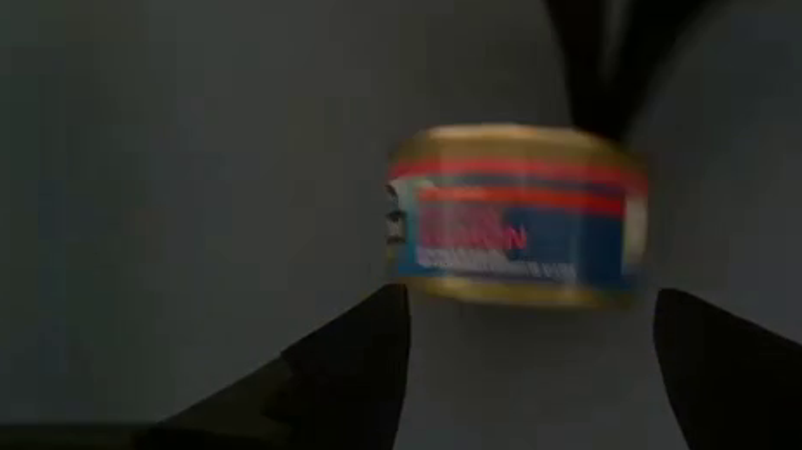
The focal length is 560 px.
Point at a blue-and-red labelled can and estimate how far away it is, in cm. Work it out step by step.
Position in the image: (518, 198)
Edges: (392, 207), (645, 221)
Apparent size = sqrt((645 - 392)^2 + (221 - 207)^2) = 253 px
Actual size: about 7.0 cm
Depth = focal length * actual size / apparent size = 560 * 7.0 / 253 = 15.5 cm
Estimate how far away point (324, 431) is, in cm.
6.4
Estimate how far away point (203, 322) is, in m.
0.242
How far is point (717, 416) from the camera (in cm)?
8.4
